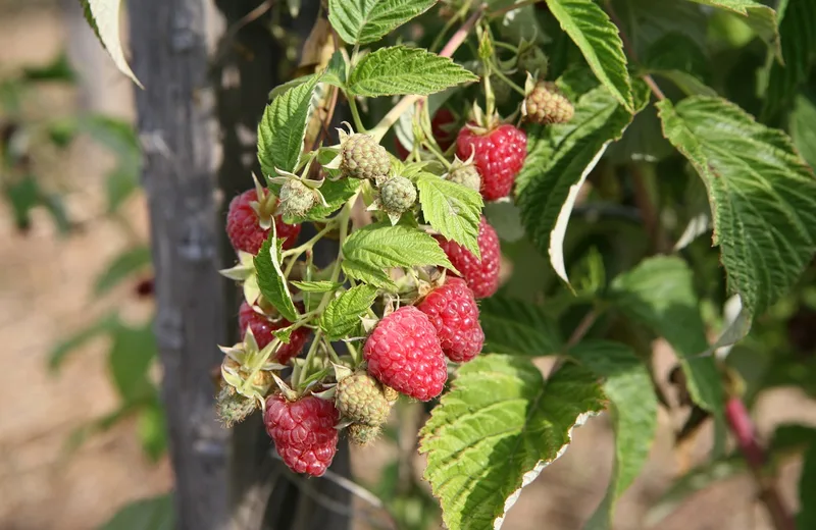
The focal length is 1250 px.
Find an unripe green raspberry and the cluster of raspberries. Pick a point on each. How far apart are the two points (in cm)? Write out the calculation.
Unripe green raspberry: pixel (362, 400), depth ≈ 28.3 cm
Cluster of raspberries: pixel (401, 330), depth ≈ 28.5 cm
Offset in the image plane ≈ 1.8 cm
Depth offset = 28.5 - 28.3 = 0.2 cm
Total distance = √(offset in the image plane² + depth offset²) = √(1.8² + 0.2²) = 1.8 cm
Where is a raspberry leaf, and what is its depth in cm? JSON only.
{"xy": [567, 166], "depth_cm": 33.7}
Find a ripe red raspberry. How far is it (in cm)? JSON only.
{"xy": [407, 354], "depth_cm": 28.2}
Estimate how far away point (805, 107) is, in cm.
41.3
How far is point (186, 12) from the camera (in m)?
0.396
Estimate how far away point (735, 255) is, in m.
0.326
